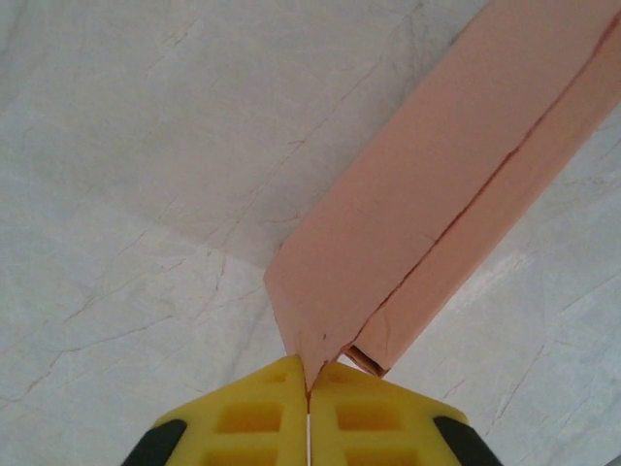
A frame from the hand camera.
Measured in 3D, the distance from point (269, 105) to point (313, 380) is 6.1 inches.
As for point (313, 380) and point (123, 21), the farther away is point (123, 21).
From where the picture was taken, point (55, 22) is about 7.4 inches away.
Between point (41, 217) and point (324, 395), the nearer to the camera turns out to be point (324, 395).
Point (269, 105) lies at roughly 7.8 inches from the camera.
